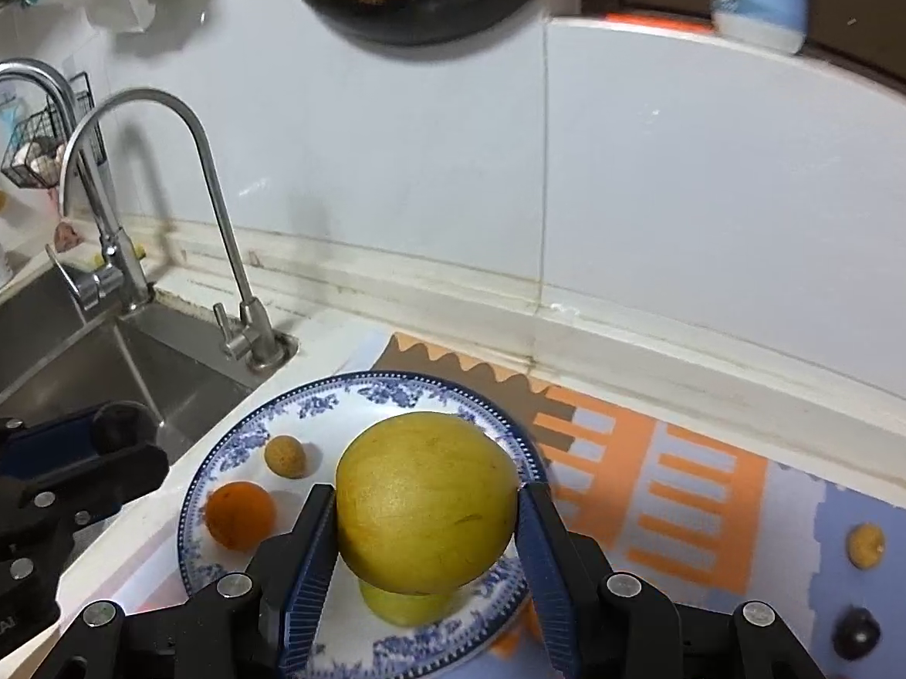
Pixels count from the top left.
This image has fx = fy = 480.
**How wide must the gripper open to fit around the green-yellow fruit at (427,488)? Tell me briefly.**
The span of the green-yellow fruit at (427,488) from edge to edge is 4.2 cm.

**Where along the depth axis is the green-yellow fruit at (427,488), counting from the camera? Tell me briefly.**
The camera is separated from the green-yellow fruit at (427,488) by 10.2 cm.

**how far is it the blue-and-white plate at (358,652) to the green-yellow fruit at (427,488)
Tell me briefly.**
Going straight from the blue-and-white plate at (358,652) to the green-yellow fruit at (427,488) covers 14.5 cm.

